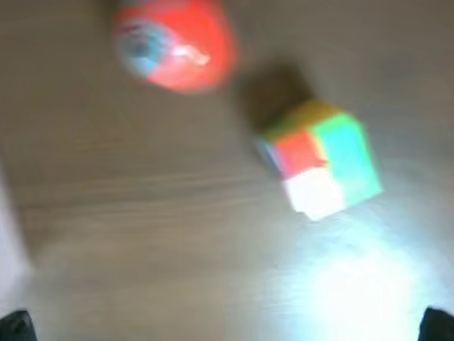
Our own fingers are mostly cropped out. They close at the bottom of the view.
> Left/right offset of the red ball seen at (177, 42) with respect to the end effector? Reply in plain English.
Lining my fingers up with the red ball seen at (177, 42) takes a sideways move of 2.3 centimetres left.
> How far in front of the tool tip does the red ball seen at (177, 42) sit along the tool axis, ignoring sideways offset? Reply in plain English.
Only counting the approach direction, the red ball seen at (177, 42) is forward of the fingertip plane by 14.4 centimetres.
